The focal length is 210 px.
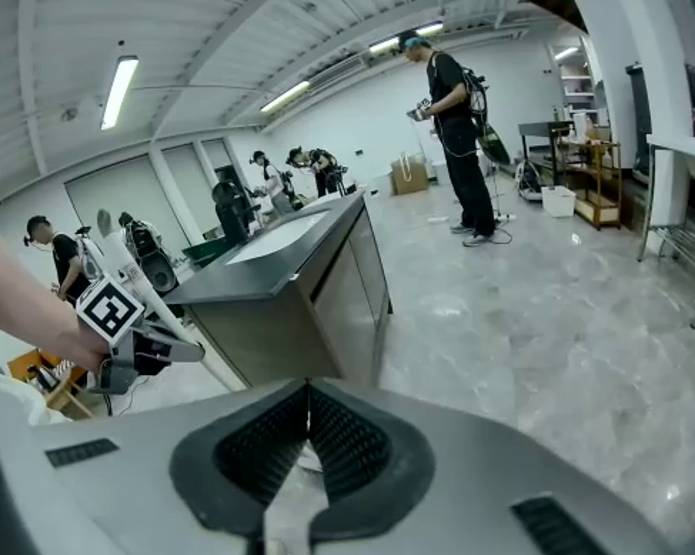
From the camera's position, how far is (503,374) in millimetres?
789

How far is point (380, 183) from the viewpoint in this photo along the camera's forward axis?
13.072 ft

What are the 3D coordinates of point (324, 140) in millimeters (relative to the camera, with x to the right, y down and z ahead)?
(-435, -3063, 4326)

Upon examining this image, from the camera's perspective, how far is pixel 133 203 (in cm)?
228.2

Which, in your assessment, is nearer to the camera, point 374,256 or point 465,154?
point 374,256

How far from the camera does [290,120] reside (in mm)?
4236

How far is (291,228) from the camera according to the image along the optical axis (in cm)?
81.5

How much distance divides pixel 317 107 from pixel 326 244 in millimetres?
5029

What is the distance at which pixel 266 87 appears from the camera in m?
2.785

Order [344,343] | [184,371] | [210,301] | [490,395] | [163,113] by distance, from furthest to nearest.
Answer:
[163,113], [184,371], [490,395], [344,343], [210,301]

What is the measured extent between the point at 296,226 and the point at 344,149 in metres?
4.351

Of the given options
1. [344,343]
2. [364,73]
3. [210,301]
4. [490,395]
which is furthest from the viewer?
[364,73]

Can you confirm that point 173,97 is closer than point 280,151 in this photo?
Yes

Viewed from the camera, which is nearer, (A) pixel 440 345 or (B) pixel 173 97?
(A) pixel 440 345

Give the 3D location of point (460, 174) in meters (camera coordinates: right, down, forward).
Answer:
(0.884, -0.773, 1.514)

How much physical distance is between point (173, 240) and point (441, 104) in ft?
13.218

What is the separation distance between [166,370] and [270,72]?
4.288 m

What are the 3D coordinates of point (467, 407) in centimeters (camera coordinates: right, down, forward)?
(47.3, 49.4, 73.3)

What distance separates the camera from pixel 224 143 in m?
3.696

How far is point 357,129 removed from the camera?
158.76 inches

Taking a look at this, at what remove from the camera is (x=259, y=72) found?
237.8cm

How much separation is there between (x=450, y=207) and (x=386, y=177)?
1.689m

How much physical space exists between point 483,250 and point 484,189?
47.7 centimetres
